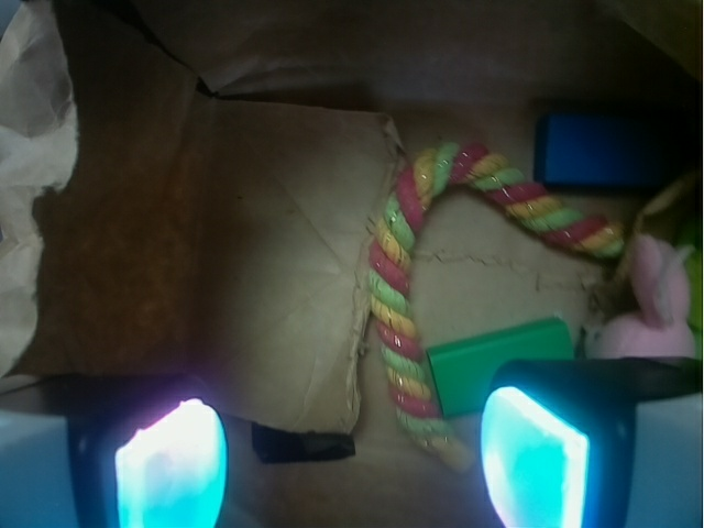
How far does the camera sit from the blue block at x=600, y=149 in inches? A rough figure will do. Tell me briefly.
Depth: 6 inches.
camera to point x=389, y=189 distance pls
I need it in inches. A rough figure will do. Tell me briefly.
Approximately 7 inches.
What's the z-distance of the pink plush toy at x=648, y=303 from the camera in inches? A rough figure will do. Tell me briefly.
Close to 5 inches.
Tell me the distance from the viewpoint to the green block at x=468, y=372. I need it in inches. A rough figure will do. Tell me briefly.
About 6 inches from the camera.
